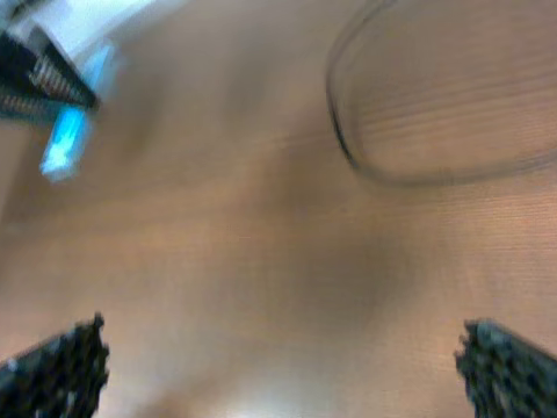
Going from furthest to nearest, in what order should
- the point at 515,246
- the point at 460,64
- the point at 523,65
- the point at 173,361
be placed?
the point at 173,361, the point at 460,64, the point at 523,65, the point at 515,246

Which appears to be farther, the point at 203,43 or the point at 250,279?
the point at 203,43

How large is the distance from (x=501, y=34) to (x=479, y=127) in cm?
7.9

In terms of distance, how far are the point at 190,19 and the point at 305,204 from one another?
0.435 metres

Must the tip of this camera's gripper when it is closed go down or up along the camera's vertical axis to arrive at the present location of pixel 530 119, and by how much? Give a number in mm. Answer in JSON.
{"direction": "up", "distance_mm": 97}

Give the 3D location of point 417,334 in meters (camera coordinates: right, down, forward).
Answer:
(0.095, 0.086, 0.256)

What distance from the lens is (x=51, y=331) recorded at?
1.856 feet

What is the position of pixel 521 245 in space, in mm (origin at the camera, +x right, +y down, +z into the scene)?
(154, 23, 234)

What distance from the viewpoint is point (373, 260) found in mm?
292

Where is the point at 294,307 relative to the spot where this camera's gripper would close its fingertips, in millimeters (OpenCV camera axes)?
(12, 49, 228)

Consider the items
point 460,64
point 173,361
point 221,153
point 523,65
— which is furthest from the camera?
point 221,153

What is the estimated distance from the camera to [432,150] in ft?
0.951

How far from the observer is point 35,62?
0.317 meters

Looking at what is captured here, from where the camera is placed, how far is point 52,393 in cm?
7.6

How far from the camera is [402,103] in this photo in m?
0.319

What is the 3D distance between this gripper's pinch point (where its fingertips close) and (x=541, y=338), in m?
0.197

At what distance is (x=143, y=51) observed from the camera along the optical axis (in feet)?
2.244

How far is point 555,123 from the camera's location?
243 millimetres

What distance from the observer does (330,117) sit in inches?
14.30

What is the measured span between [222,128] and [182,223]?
0.125m

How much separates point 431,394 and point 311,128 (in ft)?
0.817

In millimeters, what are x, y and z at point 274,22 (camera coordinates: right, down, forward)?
(-5, -233, 470)

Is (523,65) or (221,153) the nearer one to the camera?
(523,65)

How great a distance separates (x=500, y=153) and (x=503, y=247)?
0.067 meters

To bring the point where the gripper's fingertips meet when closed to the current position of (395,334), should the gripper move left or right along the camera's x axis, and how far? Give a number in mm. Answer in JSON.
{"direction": "right", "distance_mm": 81}

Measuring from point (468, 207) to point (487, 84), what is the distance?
0.098 meters

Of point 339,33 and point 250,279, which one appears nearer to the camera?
point 250,279
